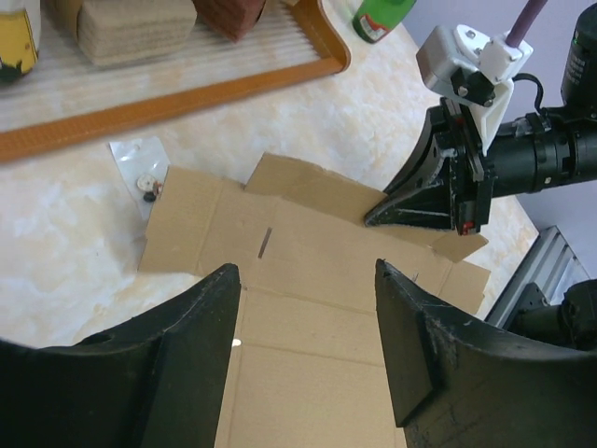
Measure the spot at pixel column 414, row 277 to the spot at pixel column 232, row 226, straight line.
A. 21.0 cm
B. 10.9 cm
A. 21.0 cm
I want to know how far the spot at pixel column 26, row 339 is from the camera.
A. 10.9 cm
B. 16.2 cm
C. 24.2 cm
C. 24.2 cm
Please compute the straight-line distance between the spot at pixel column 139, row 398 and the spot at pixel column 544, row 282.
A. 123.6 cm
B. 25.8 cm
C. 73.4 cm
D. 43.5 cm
C. 73.4 cm
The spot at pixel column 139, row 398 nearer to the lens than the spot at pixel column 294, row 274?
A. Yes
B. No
A. Yes
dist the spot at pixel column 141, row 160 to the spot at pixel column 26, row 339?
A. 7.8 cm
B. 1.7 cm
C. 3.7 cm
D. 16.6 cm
D. 16.6 cm
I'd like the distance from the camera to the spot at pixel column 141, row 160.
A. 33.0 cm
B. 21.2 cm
A. 33.0 cm
